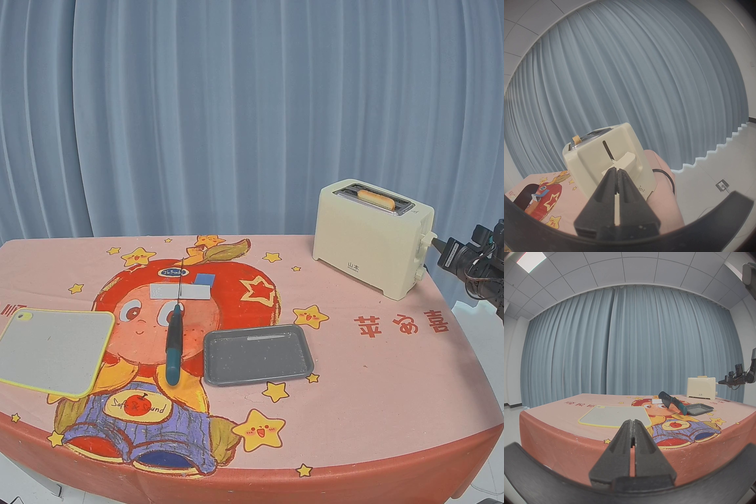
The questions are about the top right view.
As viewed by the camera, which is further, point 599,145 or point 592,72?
point 592,72

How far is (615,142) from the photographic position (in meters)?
0.12

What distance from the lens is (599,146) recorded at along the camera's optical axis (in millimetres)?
104

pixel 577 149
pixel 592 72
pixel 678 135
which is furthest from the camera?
pixel 678 135

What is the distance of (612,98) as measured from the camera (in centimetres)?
77.2

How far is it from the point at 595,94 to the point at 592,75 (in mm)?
219

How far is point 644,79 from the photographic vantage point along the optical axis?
2.391 ft

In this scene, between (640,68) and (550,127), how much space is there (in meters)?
1.23

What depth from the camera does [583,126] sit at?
805 mm

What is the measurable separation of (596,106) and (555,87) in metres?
0.61

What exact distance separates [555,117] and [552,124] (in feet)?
0.40

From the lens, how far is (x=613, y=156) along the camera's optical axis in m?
0.11

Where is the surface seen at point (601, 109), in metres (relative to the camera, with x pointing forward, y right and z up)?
(0.755, -0.266, 0.158)

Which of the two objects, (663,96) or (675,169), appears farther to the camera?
(675,169)

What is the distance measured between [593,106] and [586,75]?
31.2 centimetres

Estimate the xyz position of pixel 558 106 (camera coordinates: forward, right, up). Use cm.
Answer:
(78.5, -84.1, 23.4)

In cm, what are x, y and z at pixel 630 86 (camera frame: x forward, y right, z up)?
(76.1, 0.9, 36.9)

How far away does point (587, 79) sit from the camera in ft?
2.29

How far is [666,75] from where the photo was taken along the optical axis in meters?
0.71

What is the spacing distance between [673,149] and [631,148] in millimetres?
919

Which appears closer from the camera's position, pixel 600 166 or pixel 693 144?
pixel 600 166

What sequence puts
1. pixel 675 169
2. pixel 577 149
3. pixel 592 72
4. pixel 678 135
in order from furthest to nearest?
pixel 675 169 → pixel 678 135 → pixel 592 72 → pixel 577 149

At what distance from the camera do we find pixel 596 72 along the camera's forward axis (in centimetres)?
74.9
